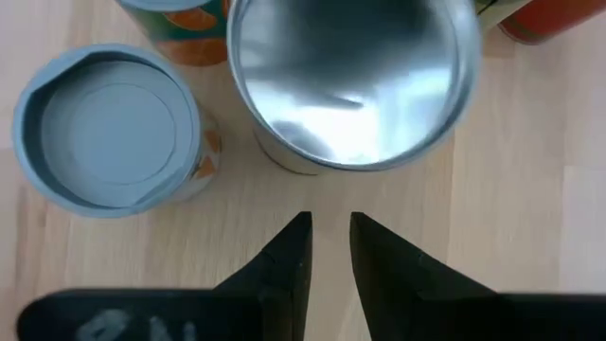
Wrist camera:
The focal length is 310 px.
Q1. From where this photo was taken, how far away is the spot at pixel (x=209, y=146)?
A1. Its depth is about 13.9 cm.

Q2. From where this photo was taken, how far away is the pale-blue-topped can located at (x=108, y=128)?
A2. Its depth is about 11.8 cm.

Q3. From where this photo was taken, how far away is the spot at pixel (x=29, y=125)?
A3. Its depth is about 10.9 cm.

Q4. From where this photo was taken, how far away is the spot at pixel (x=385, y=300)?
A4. Its depth is about 6.7 cm.

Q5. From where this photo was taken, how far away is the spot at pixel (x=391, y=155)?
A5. Its depth is about 8.7 cm.

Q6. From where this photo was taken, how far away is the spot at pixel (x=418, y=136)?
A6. Its depth is about 8.9 cm.

